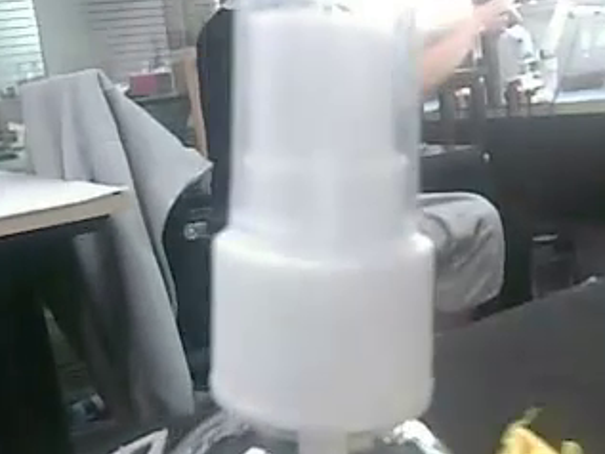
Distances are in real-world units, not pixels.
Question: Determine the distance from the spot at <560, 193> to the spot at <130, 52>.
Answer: 153.5cm

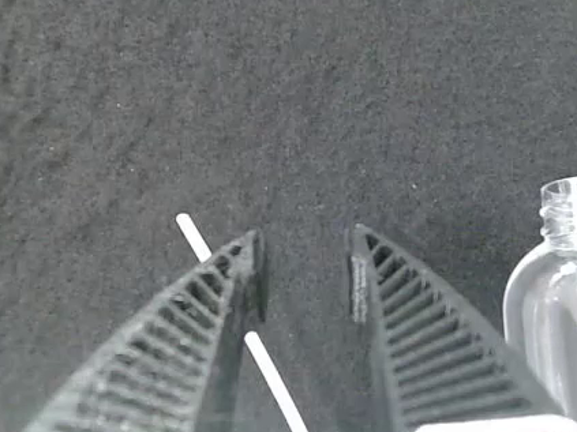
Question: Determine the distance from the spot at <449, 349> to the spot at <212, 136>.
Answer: 10.9cm

